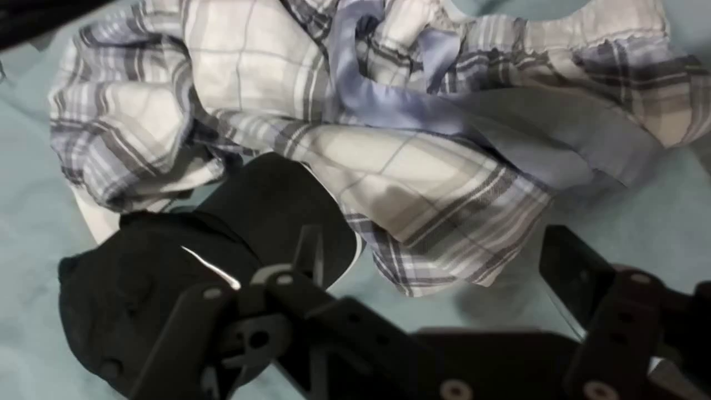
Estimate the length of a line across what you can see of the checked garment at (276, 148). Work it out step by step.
Physical span ≈ 43.0 cm
Edge pixels: (54, 148), (665, 148)
Span in pixels = 665 - 54 = 611 px
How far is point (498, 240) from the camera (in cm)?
24.1
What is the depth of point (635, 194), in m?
0.296
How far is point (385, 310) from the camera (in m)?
0.335
